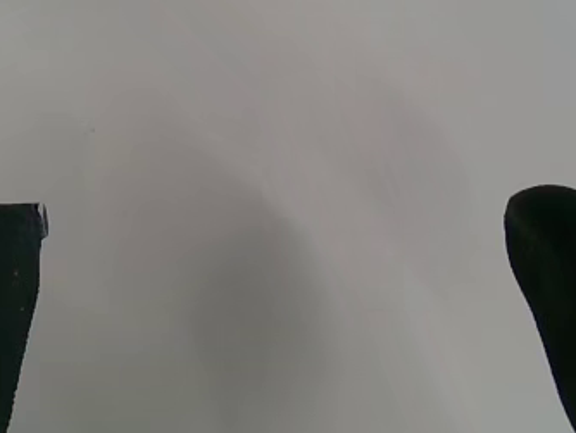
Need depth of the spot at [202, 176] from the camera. 14.5 cm.
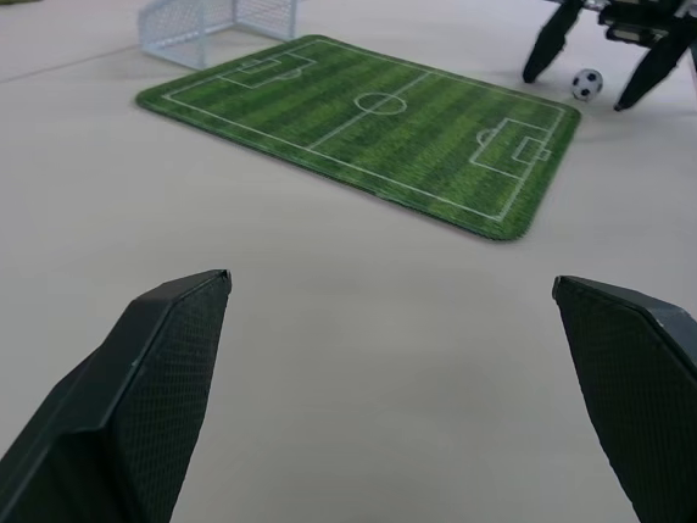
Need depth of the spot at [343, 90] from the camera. 32.5 cm.
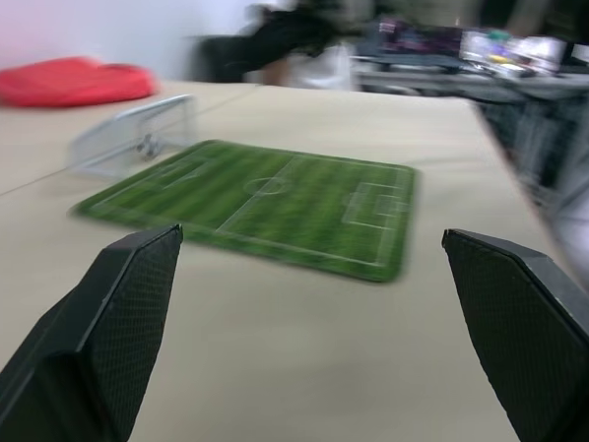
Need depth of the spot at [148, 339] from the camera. 7.7 cm.
